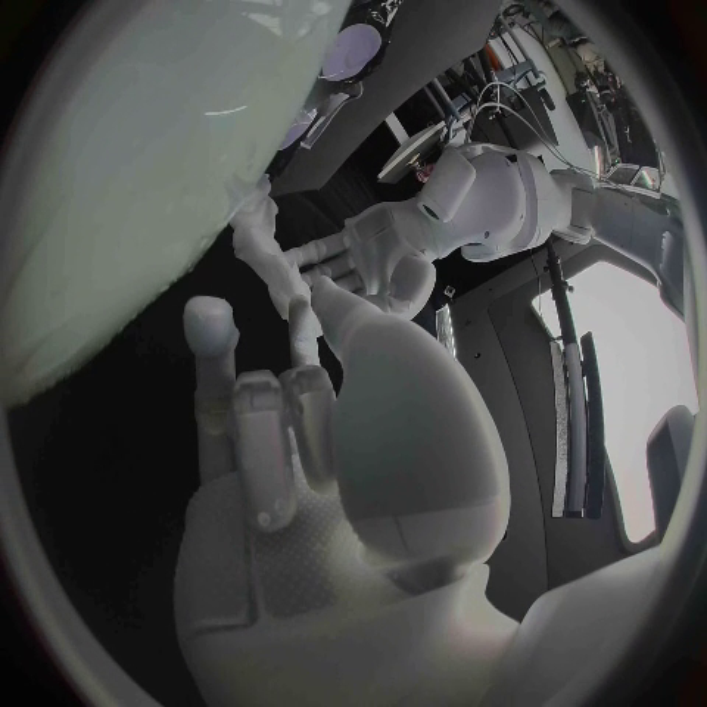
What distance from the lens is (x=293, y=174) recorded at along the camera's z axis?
341 mm

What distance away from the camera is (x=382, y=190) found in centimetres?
212.0

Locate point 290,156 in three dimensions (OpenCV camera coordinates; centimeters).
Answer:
(-9.1, -25.2, 25.1)

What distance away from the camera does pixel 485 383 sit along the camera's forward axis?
1630 mm

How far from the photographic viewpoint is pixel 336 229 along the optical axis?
1163 millimetres

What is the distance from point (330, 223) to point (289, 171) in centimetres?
88.7

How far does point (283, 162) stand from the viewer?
250mm

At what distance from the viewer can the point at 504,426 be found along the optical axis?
1.252 metres

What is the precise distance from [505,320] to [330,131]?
7.636ft

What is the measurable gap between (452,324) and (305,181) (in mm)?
2661

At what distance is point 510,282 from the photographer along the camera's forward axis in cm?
197.6

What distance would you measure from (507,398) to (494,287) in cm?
146.7

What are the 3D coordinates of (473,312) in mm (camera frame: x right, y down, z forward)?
(1678, -426, 2312)

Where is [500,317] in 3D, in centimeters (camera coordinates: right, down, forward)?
(175.7, -32.7, 187.5)

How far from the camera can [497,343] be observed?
1743mm

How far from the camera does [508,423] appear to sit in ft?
4.042
